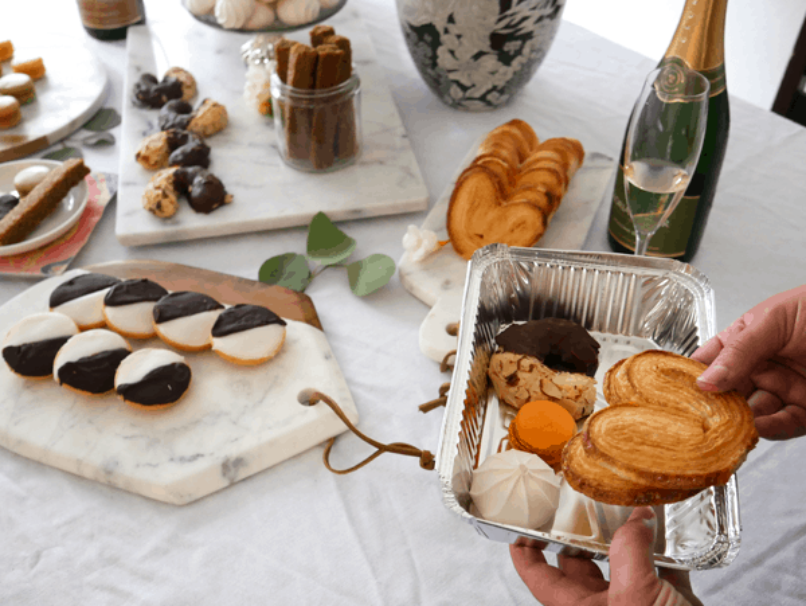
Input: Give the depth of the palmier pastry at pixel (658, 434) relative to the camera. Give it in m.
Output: 0.553m.
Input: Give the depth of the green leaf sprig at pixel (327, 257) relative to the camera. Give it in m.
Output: 0.822m.
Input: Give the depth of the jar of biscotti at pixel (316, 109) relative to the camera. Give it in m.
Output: 0.853m.
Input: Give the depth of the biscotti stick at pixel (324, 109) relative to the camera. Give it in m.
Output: 0.855m.
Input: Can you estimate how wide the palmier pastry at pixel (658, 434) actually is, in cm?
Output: 8.7cm.
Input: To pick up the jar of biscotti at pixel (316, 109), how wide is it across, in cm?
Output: 7.9cm.
